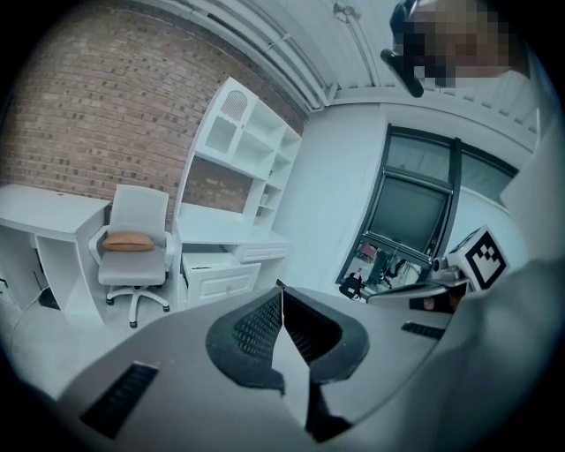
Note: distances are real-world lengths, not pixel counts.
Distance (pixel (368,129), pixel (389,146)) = 44.7 centimetres
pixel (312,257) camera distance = 149.3 centimetres
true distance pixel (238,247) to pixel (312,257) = 90.6 centimetres
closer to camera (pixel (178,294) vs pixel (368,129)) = pixel (178,294)
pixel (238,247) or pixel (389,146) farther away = pixel (389,146)
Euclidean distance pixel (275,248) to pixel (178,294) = 83.6 centimetres
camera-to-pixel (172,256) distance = 75.2 centimetres
